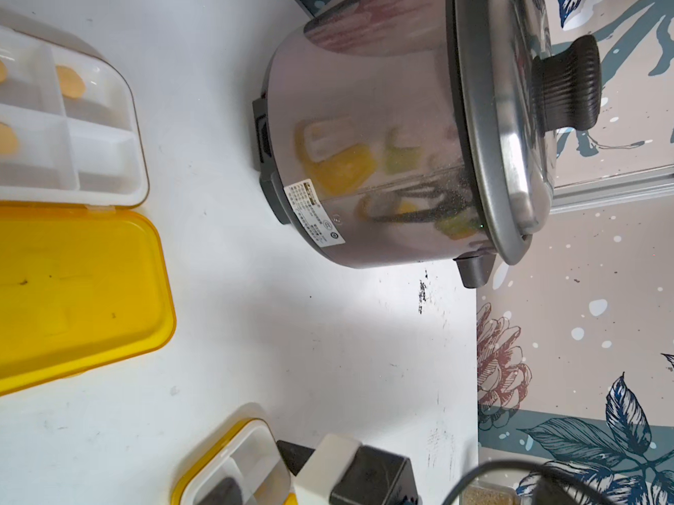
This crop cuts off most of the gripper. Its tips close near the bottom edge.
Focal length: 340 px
**hmm, the white six-compartment tray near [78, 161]... left of my hand or right?**
Left

**What's the approach-axis offset to the white six-compartment tray from the fingertips?**
0.106 metres

**The white six-compartment tray: does the gripper go up or down in its camera picture to point straight at it?**
Up

